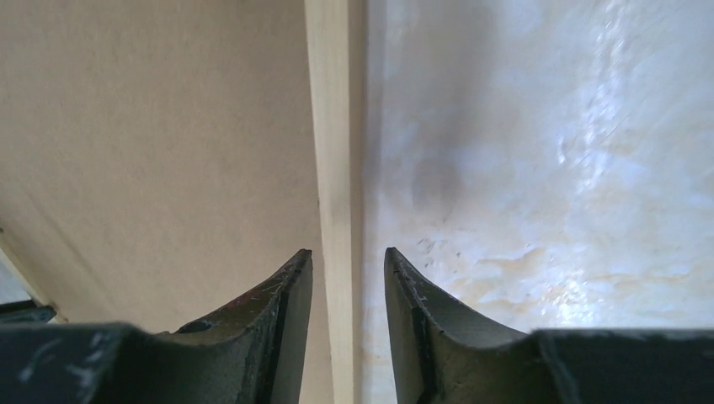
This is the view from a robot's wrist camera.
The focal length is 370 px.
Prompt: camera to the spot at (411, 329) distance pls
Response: ~3.1 in

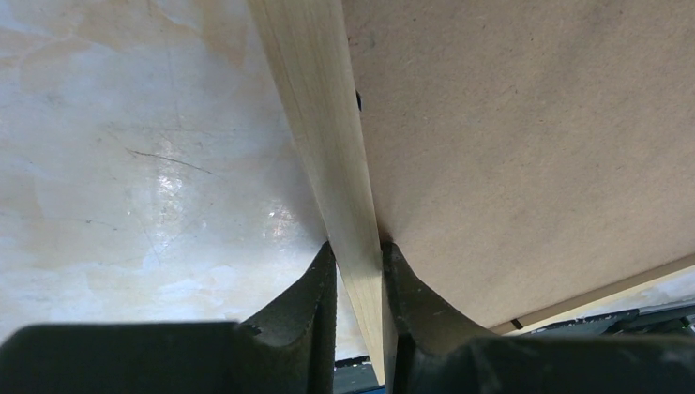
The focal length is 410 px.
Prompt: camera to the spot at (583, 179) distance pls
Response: ~6.0 in

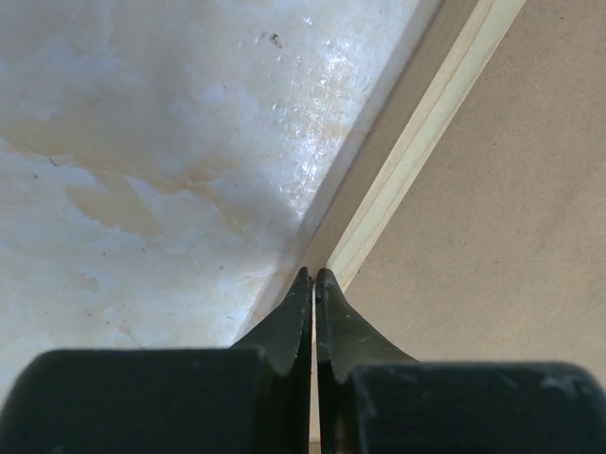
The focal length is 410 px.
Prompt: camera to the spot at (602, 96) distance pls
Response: ~6.2 in

